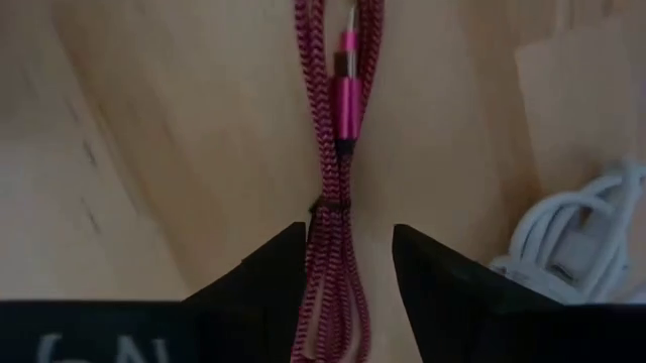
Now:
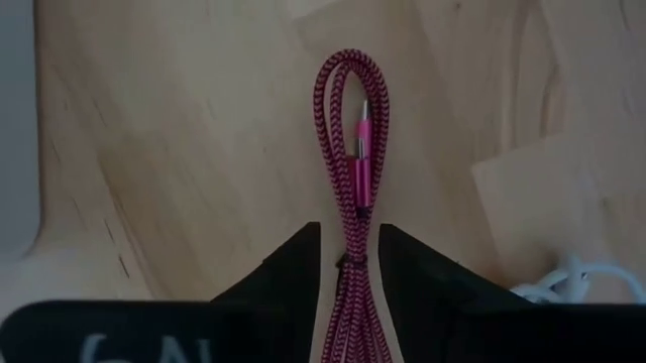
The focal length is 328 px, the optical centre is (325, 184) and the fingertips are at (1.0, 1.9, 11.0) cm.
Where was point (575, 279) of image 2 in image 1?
[630, 185]
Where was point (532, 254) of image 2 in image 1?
[576, 163]
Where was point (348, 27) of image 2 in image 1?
out of view
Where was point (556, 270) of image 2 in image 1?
[604, 176]
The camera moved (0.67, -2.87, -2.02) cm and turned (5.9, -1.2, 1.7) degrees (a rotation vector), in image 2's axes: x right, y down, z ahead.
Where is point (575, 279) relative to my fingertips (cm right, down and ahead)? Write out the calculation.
Match in image 1: (630, 185)
Lens distortion: small
Corrected for the turn = (630, 185) rotated by (-5.9, 1.2, -1.7) degrees = (645, 210)
Shift in x = 645 - 575 = 70 px
Pixels from centre = 645 - 325 = 320 px
Depth = (focal length · move right - pixels from centre · move ahead) / shift = (328 · 0.67 - 320 · (-2.02)) / 70 = (219.76 - (-646.4)) / 70 = 866.16 / 70 = 12.4 cm
Right of the camera ≈ 9.6 cm
Down from the camera ≈ 3.7 cm
Offset = (right, down, depth) - fingertips = (9.6, 3.7, 12.4) - (1.0, 1.9, 11.0) = (8.6, 1.8, 1.4) cm
If I closed now, would that point be between the fingertips? no
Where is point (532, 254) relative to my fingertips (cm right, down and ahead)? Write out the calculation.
Match in image 1: (576, 163)
Lens distortion: small
Corrected for the turn = (576, 163) rotated by (-5.9, 1.2, -1.7) degrees = (586, 189)
Shift in y = 189 - 254 = -65 px
Pixels from centre = 189 - 184 = 5 px
Depth = (focal length · move down - pixels from centre · move ahead) / shift = (328 · (-2.87) - 5 · (-2.02)) / (-65) = (-941.36 - (-10.1)) / (-65) = -931.26 / (-65) = 14.3 cm
Right of the camera = (x - centre x) · depth / focal length = (532 - 325) · 14.3 / 328 = 9.0 cm
Down from the camera = (y - centre y) · depth / focal length = (254 - 184) · 14.3 / 328 = 3.1 cm
Offset = (right, down, depth) - fingertips = (9.0, 3.1, 14.3) - (1.0, 1.9, 11.0) = (8.0, 1.2, 3.3) cm
If I closed now, would that point be between the fingertips? no
